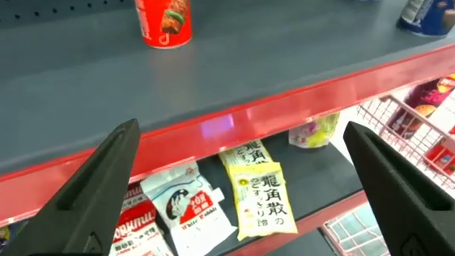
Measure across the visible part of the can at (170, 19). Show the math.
True size ~ 6.2 cm
Opposite edges: (139, 19), (190, 19)
Size in pixels = 190 - 139 = 51 px
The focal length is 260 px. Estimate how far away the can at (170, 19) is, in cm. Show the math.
Distance = focal length * true size / size in pixels = 260 * 6.2 / 51 = 31.6 cm
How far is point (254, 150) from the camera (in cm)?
72.5
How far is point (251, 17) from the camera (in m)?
0.399
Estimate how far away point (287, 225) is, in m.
0.586
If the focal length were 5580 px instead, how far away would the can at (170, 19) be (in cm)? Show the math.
Distance = focal length * true size / size in pixels = 5580 * 6.2 / 51 = 678.4 cm
